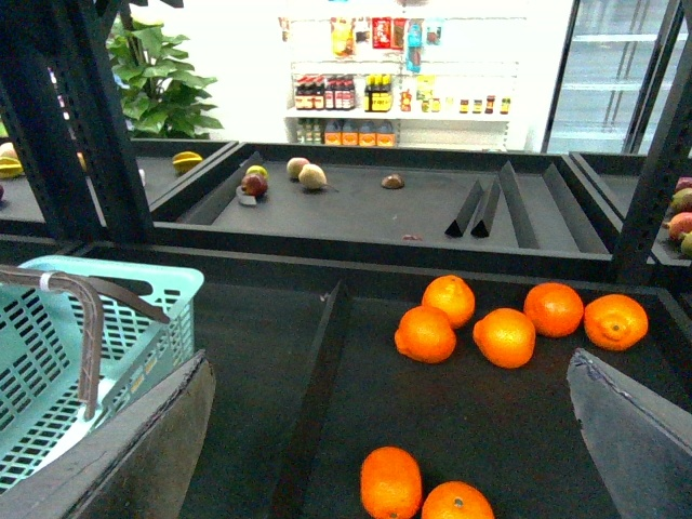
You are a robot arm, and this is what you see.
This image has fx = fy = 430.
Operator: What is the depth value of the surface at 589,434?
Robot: Close to 3.6 inches.
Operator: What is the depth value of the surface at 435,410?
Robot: Close to 24.4 inches.
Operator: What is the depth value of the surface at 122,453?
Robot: Close to 2.7 inches.
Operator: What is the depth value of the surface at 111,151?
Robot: Close to 33.8 inches.
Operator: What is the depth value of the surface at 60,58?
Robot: Close to 29.7 inches.
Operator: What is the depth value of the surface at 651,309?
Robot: Close to 28.9 inches.
